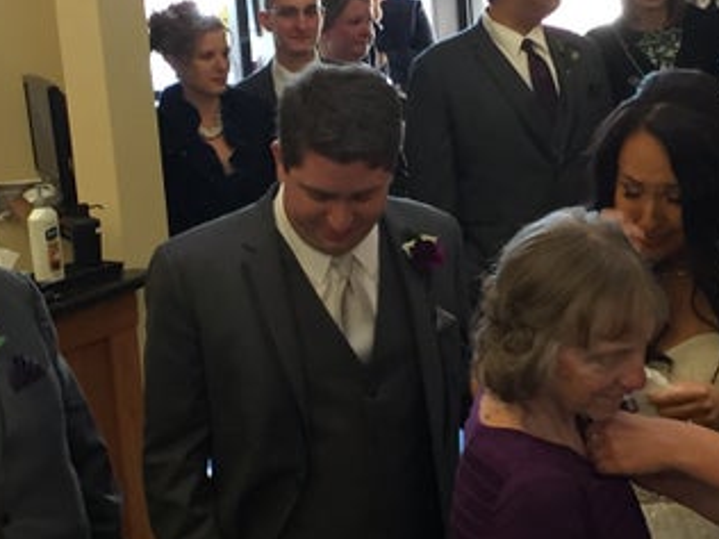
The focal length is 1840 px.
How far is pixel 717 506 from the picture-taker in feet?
7.76

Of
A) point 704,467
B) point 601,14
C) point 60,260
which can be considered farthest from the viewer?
point 601,14

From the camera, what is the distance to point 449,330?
302 cm

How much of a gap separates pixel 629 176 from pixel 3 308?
3.42 feet

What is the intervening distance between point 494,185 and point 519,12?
1.72 feet

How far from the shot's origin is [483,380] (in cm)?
219

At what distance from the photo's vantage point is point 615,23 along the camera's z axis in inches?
237

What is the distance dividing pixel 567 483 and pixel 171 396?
953 millimetres

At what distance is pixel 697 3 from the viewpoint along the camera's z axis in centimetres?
635

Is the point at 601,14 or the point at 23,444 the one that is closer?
the point at 23,444

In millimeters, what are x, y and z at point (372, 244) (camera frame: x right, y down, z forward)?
(20, -40, 2967)

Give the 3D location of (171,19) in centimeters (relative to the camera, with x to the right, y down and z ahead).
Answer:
(-58, -78, 578)

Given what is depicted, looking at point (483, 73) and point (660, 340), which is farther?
point (483, 73)

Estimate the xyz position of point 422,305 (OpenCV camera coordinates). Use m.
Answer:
(0.10, 0.06, 2.96)

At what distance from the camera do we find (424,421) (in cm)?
293

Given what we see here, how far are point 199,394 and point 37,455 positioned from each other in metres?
0.28

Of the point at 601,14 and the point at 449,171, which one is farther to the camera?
the point at 601,14

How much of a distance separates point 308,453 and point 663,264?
651 mm

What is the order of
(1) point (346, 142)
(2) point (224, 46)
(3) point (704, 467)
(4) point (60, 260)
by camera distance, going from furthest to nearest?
(2) point (224, 46) > (4) point (60, 260) > (1) point (346, 142) > (3) point (704, 467)

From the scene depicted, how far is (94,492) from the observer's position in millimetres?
3166

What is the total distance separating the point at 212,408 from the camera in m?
2.90

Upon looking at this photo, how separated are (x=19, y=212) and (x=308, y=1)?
138cm

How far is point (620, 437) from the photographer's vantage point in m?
2.18
